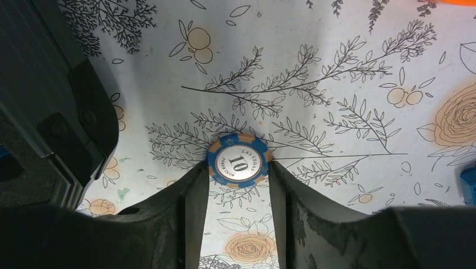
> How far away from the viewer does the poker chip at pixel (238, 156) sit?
143 mm
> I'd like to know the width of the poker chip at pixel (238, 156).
37 mm
